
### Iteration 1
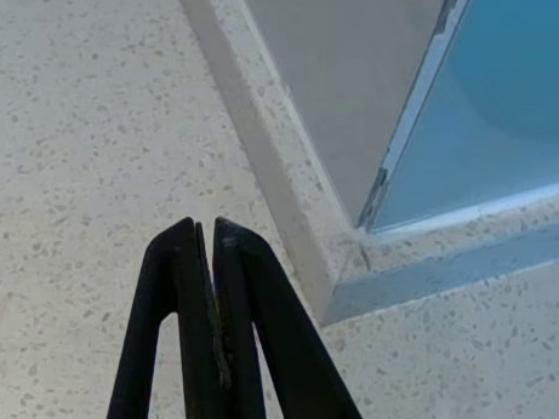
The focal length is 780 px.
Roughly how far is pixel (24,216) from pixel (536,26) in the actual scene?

Roughly 23.2cm

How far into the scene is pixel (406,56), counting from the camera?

Roughly 24.8cm


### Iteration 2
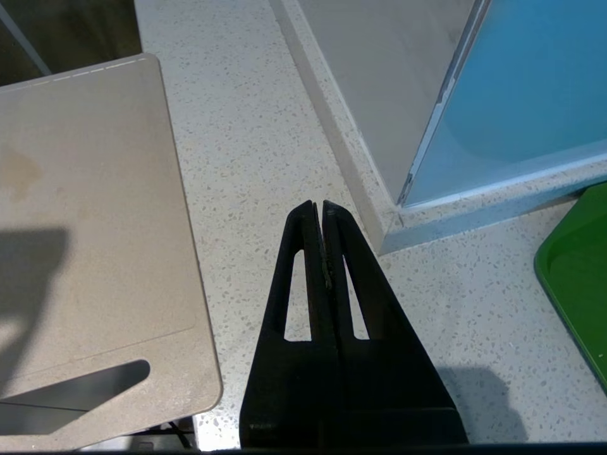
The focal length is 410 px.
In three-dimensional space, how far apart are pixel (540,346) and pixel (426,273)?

Roughly 9.7cm

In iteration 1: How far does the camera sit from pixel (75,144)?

Roughly 38.4cm


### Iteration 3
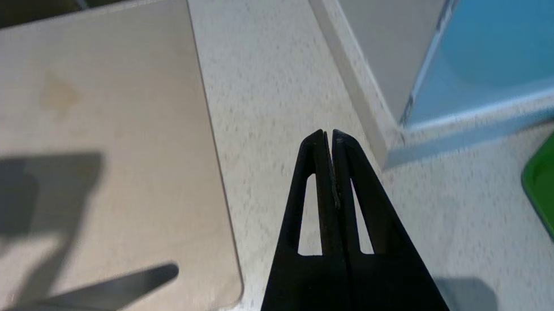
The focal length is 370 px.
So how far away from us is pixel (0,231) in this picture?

Roughly 35.2cm

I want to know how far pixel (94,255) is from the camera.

Roughly 33.3cm

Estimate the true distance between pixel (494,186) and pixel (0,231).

Roughly 45.8cm

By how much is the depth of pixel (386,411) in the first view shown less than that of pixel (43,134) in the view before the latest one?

7.2cm


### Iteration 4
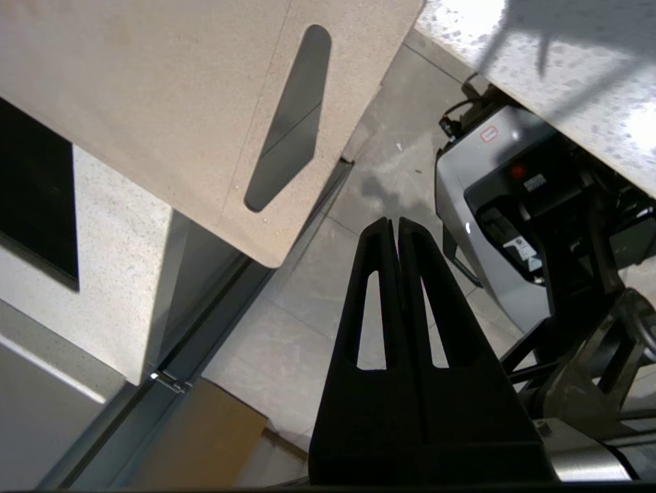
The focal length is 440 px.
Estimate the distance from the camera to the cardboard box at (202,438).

Roughly 227.8cm

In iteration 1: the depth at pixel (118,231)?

Roughly 36.3cm

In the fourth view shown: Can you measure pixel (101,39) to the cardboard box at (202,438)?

Roughly 230.5cm

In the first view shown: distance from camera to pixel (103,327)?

Roughly 33.8cm

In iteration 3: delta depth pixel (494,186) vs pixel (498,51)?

Roughly 8.3cm

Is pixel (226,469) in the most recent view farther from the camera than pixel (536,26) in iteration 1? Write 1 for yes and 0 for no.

1

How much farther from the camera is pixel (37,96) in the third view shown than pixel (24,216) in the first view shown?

5.6cm

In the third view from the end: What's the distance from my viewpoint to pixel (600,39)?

Roughly 20.9cm

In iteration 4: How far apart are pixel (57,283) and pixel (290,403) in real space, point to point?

Roughly 186.3cm

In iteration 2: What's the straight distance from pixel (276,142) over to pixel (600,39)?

Roughly 26.0cm

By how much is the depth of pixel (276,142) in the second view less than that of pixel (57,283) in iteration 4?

18.4cm

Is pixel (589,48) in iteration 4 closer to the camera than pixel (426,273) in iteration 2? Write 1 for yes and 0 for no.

1

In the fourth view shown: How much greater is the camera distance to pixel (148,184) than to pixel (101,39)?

Roughly 6.9cm

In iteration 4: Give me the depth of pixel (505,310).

Roughly 103.5cm

